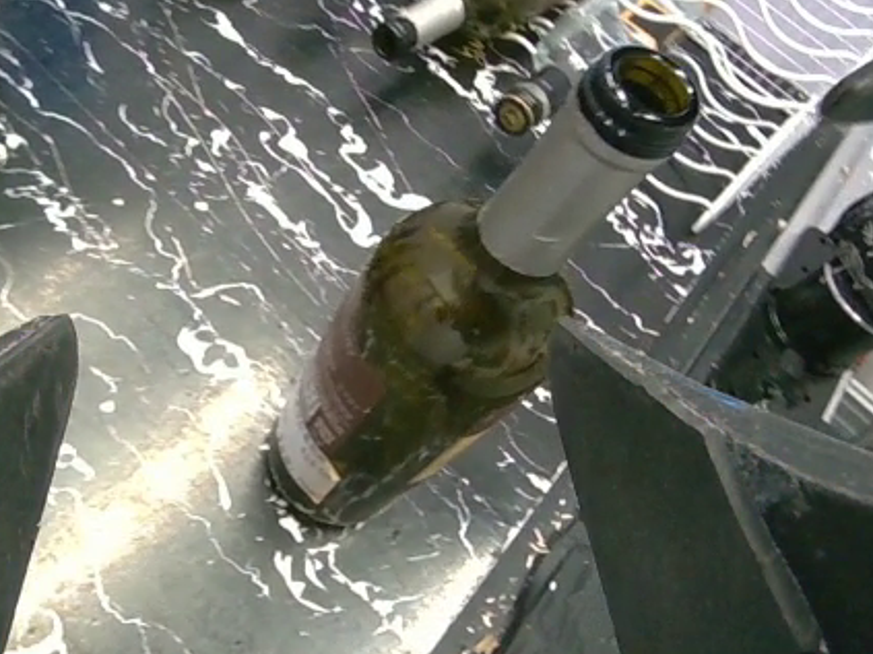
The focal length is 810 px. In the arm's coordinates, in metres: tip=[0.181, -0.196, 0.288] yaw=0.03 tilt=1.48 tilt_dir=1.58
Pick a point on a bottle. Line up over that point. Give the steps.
Bottle: pixel (432, 355)
Where the gripper would land: (157, 603)
Gap right in the picture ≈ 0.061 m
Gap up in the picture ≈ 0.044 m
Picture right, in the arm's axes = (cos(yaw), sin(yaw)) = (cos(0.03), sin(0.03)) = (1.000, 0.030)
Picture up, in the arm's axes = (-sin(yaw), cos(yaw)) = (-0.030, 1.000)
Move = gap right × picture right + gap up × picture up = 0.061 × (1.000, 0.030) + 0.044 × (-0.030, 1.000) = (0.060, 0.046) m
New position = tip + move = (0.181, -0.196) + (0.060, 0.046) = (0.241, -0.150) m
Distance to move = √(0.060² + 0.046²) = 0.076 m
Lined up already (within 0.02 m)? 0.076 ≥ 0.02, so no
